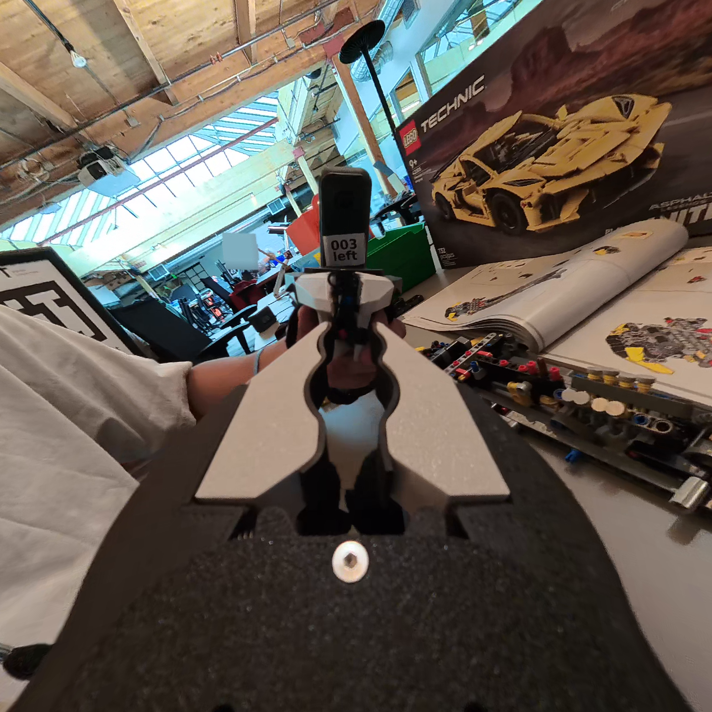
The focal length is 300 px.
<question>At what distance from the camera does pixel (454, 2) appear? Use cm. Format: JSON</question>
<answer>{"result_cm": 371.9}</answer>
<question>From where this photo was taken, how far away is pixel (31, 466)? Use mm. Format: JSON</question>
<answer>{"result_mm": 248}</answer>
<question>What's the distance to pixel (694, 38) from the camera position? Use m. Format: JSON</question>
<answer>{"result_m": 0.241}</answer>
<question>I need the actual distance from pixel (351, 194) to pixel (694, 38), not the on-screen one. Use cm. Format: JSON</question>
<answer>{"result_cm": 30.1}</answer>
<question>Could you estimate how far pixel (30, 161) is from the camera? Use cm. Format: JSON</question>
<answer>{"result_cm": 371.5}</answer>
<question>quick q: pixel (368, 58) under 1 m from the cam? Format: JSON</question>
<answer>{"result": false}</answer>
